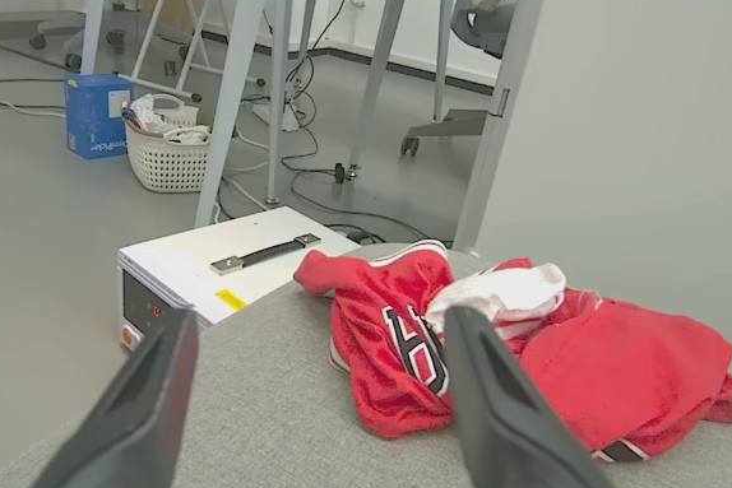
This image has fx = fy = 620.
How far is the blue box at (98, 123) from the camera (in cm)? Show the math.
True size ≈ 20.7 cm
Opposite edges: (98, 74), (98, 157)
Size in pixels = 157 - 74 = 83 px
Distance from the camera = focal length · true size / size in pixels = 620 · 20.7 / 83 = 154.6 cm
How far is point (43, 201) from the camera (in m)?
1.431
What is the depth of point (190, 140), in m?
1.492
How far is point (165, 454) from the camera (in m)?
0.087
